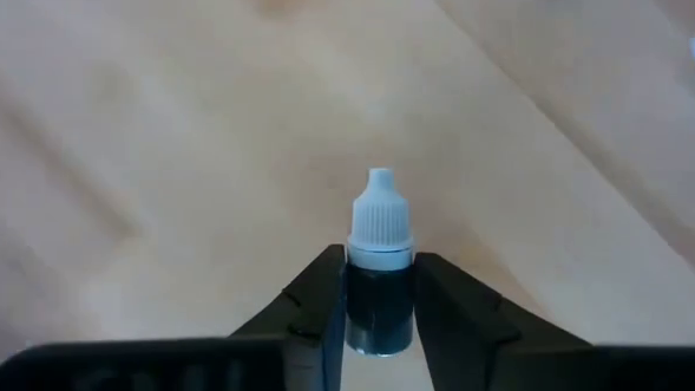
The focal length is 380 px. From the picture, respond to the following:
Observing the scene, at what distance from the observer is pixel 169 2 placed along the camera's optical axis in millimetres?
141

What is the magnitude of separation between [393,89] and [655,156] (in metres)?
0.094

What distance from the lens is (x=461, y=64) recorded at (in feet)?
0.441

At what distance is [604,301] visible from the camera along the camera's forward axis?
0.441 feet

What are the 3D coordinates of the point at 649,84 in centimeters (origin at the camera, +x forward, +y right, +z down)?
(13.0, 10.4, -3.8)

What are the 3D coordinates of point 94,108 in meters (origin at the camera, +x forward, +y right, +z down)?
(0.145, -0.096, -0.033)

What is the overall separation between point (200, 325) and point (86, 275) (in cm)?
4.9

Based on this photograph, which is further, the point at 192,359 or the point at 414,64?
the point at 414,64

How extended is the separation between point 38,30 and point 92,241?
83 millimetres

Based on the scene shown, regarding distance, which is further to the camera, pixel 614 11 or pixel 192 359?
pixel 614 11

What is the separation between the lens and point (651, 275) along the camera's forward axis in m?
0.133

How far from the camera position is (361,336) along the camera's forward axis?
9.9cm

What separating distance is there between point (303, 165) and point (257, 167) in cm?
1.7

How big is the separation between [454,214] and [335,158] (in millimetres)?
47

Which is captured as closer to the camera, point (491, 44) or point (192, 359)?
point (192, 359)

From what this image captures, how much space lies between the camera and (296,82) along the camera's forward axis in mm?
139

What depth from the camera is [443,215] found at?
137mm

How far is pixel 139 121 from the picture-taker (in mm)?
144

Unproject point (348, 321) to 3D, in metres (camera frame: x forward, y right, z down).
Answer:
(0.101, 0.000, 0.034)

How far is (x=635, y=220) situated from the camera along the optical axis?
5.22 inches

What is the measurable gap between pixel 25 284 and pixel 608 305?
22.2cm
